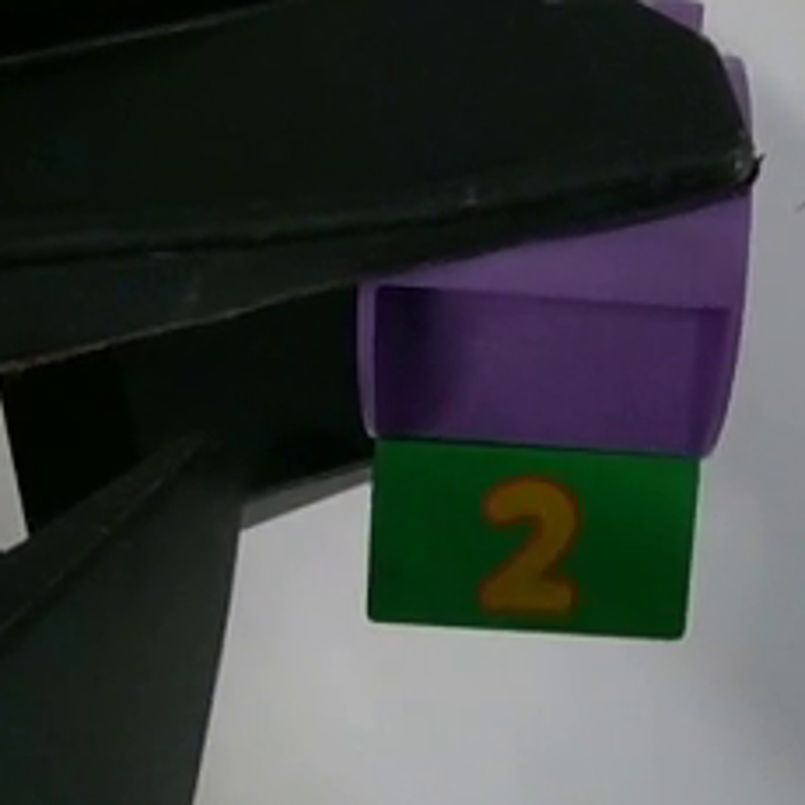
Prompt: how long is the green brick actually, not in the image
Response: 30 millimeters

